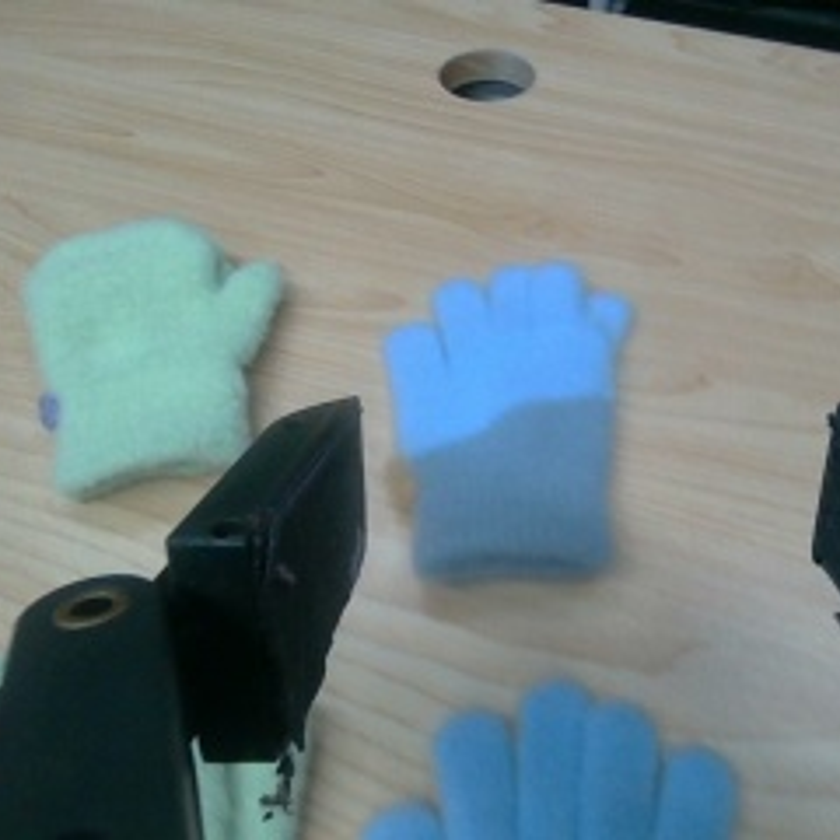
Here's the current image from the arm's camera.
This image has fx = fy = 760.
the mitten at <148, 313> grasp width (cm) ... 7.2
